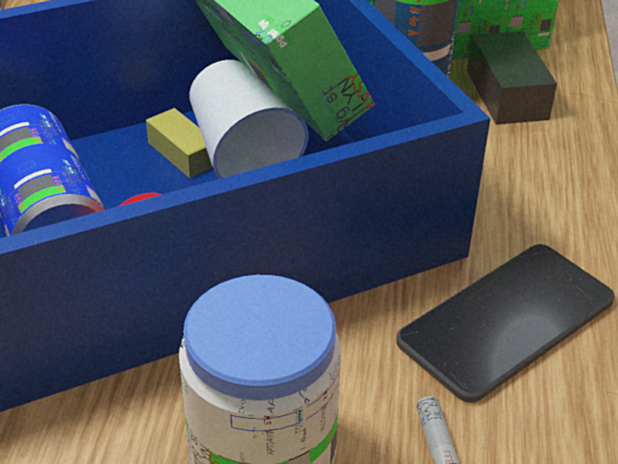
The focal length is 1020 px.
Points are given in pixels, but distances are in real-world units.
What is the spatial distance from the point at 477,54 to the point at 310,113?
0.286 metres

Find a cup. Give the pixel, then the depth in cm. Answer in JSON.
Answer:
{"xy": [256, 135], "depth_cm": 78.8}

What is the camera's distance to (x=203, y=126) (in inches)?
29.30

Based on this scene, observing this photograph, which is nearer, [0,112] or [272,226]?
[272,226]

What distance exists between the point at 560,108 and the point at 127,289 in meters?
0.445

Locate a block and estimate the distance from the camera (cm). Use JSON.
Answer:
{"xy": [178, 142], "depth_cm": 78.1}

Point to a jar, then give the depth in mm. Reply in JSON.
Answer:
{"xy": [260, 374], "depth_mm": 503}

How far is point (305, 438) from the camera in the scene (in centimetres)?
53.4

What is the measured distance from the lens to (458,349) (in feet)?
2.132

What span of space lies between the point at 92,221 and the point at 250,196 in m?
0.093

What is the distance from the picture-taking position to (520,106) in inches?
33.23

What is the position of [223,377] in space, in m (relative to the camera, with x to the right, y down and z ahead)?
(-0.042, 0.072, 0.503)

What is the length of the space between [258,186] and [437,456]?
0.612 feet

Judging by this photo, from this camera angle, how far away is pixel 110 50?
786mm

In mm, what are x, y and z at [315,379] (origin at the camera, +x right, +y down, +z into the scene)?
(4, 75, 516)

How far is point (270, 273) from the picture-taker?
0.648 meters

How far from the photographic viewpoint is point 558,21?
0.987 m

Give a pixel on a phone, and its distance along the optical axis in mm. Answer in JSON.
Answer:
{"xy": [504, 321], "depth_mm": 669}

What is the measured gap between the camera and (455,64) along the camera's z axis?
0.923 metres

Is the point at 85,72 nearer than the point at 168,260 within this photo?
No

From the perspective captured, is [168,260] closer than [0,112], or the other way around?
[168,260]
